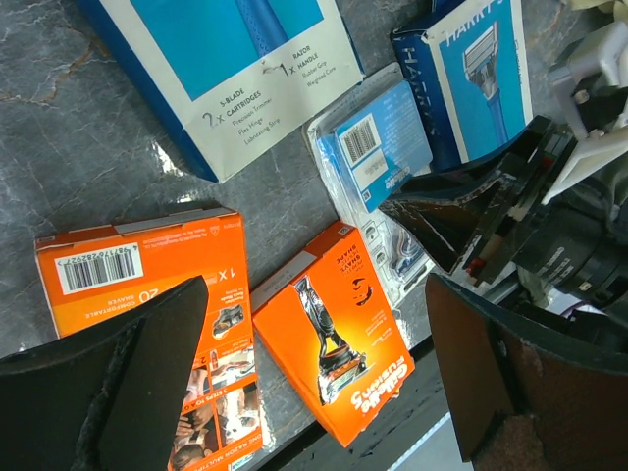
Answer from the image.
<question>Which is closer to the manipulator's fingertips, the blue box at <461, 54> or the orange pack at <324, 319>?
Options: the blue box | the orange pack</question>
<answer>the orange pack</answer>
